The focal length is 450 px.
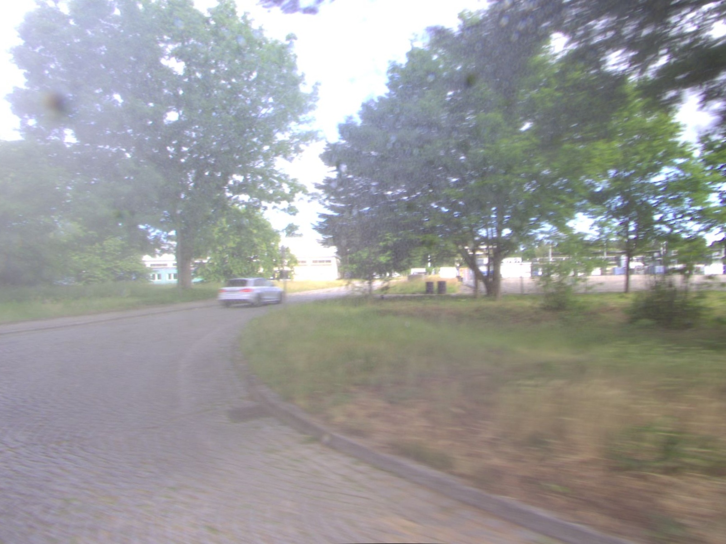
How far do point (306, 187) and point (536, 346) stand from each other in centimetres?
2629

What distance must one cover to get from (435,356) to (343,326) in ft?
13.8

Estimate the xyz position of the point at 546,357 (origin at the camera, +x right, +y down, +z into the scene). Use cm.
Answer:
(284, 127, 668)

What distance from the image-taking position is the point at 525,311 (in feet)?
42.0

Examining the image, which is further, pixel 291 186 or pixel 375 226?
pixel 291 186

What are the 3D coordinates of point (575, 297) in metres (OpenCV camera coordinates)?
(6.28, 0.73, 12.79)

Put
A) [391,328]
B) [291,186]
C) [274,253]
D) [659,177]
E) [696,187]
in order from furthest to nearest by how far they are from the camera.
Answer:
[274,253] > [291,186] > [659,177] > [696,187] > [391,328]

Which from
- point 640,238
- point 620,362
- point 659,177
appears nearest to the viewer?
point 620,362

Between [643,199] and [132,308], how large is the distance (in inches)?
928

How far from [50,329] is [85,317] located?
4054 mm

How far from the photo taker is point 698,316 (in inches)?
330

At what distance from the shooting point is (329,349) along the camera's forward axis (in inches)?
288

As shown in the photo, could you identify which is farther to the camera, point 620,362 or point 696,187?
point 696,187

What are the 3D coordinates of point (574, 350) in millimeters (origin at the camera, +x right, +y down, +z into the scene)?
(3561, 1268, 7270)

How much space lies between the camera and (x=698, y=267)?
339 inches

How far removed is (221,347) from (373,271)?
35.3 feet

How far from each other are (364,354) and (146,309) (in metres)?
17.0

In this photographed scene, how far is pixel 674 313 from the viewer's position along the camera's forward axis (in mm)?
8561

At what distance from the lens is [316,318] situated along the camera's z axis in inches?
479

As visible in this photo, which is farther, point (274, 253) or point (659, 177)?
point (274, 253)

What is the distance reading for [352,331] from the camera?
9.10m

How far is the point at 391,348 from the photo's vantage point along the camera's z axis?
701cm

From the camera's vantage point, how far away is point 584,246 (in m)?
18.7
